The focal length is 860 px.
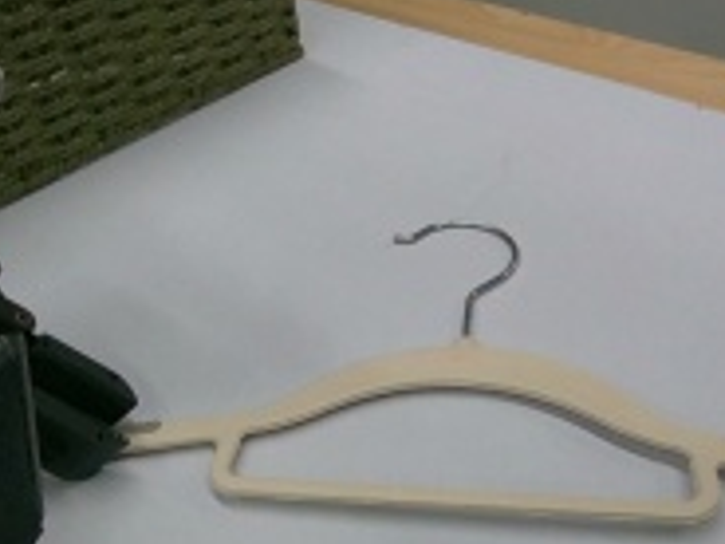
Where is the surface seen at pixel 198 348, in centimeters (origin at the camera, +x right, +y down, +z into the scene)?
(-6.2, 2.9, 32.2)

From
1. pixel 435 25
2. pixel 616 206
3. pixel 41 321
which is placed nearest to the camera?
pixel 41 321

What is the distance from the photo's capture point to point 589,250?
34.6 centimetres

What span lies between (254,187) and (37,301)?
11.3cm

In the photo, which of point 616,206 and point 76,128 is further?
point 76,128

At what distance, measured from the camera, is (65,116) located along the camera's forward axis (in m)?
0.424

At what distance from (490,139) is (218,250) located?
0.146 metres

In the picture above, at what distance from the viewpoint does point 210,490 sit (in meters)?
0.266

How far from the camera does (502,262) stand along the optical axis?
347 mm

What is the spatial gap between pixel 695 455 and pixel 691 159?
0.181 metres

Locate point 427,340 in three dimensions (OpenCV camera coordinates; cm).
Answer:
(2.4, 2.5, 31.3)

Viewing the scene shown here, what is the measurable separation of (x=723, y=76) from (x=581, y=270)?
227 millimetres

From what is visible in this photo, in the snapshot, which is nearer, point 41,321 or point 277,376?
point 277,376

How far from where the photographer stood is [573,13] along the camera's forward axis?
1.596m

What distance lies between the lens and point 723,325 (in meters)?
0.304

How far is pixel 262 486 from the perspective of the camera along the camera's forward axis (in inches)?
10.34

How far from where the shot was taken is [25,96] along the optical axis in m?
0.406

